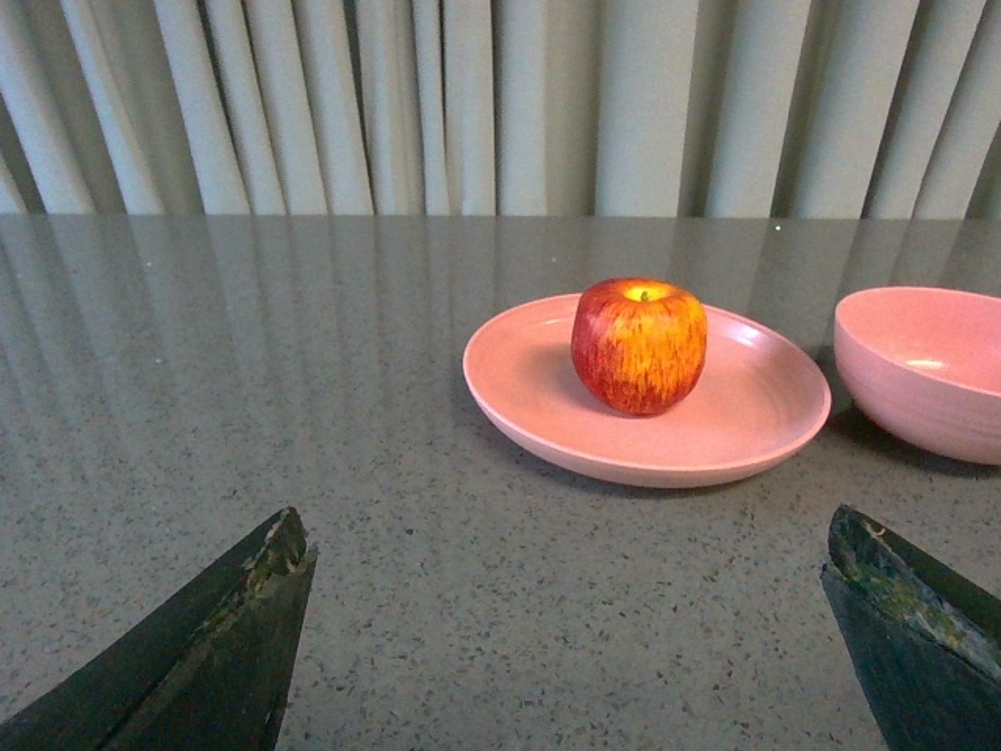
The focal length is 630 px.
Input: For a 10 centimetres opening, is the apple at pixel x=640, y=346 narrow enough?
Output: Yes
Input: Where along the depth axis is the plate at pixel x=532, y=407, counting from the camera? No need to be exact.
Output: It's about 34 centimetres away.
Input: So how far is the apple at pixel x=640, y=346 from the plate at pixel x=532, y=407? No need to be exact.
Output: Somewhere around 7 centimetres.
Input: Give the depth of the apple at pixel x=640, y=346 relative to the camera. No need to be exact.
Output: It's about 30 centimetres away.
